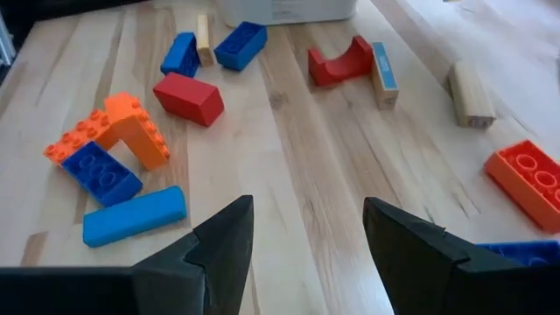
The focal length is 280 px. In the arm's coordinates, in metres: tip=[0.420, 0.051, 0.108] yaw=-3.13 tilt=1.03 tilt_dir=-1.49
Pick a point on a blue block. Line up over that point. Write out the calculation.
Blue block: at (101, 175)
Spot straight below the gripper: (319, 282)
Offset right in the image ~ -0.172 m
Offset up in the image ~ 0.080 m
Image right, in the arm's axes = (cos(yaw), sin(yaw)) = (cos(-3.13), sin(-3.13)) = (-1.000, -0.012)
Image up, in the arm's axes = (-sin(yaw), cos(yaw)) = (0.012, -1.000)
Move = offset right * image right + offset up * image up = -0.172 * (-1.000, -0.012) + 0.080 * (0.012, -1.000) = (0.173, -0.078) m
Target = tip + move = (0.420, 0.051) + (0.173, -0.078) = (0.593, -0.027) m
Distance to move = sqrt(0.173**2 + (-0.078)**2) = 0.190 m
Lined up already (within 0.02 m)? 0.190 >= 0.02, so no
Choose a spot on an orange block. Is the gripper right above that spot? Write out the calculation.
Orange block: at (135, 127)
Spot straight below the gripper: (319, 282)
Offset right in the image ~ -0.133 m
Offset up in the image ~ 0.101 m
Image right, in the arm's axes = (cos(yaw), sin(yaw)) = (cos(-3.13), sin(-3.13)) = (-1.000, -0.012)
Image up, in the arm's axes = (-sin(yaw), cos(yaw)) = (0.012, -1.000)
Move = offset right * image right + offset up * image up = -0.133 * (-1.000, -0.012) + 0.101 * (0.012, -1.000) = (0.134, -0.099) m
Target = tip + move = (0.420, 0.051) + (0.134, -0.099) = (0.554, -0.048) m
Distance to move = sqrt(0.134**2 + (-0.099)**2) = 0.167 m
Lined up (within 0.02 m)? 0.167 >= 0.02, so no
